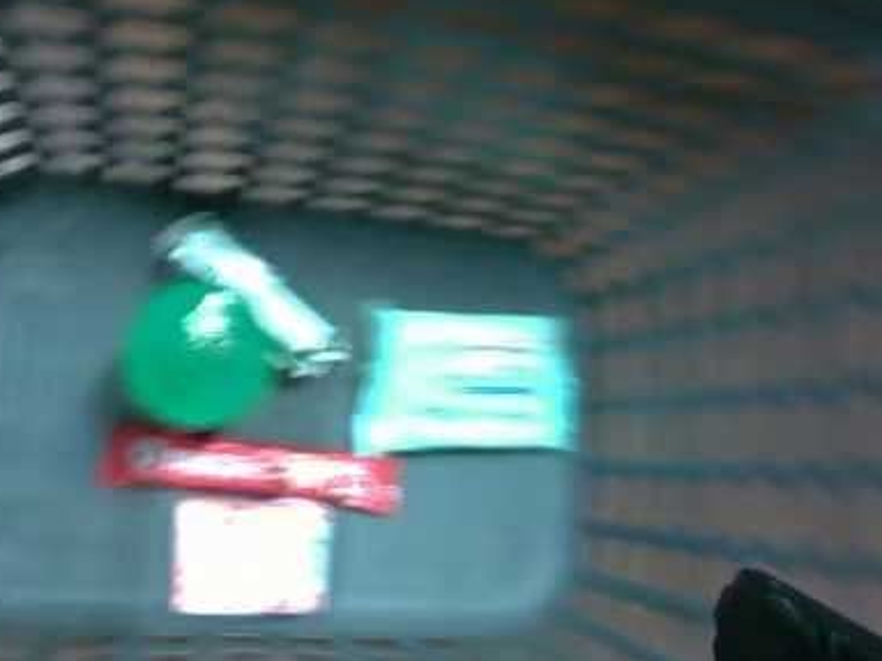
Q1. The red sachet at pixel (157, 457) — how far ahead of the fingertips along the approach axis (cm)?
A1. approx. 25.4 centimeters

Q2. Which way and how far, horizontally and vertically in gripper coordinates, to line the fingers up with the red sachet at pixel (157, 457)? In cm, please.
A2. left 9.2 centimeters; down 14.8 centimeters

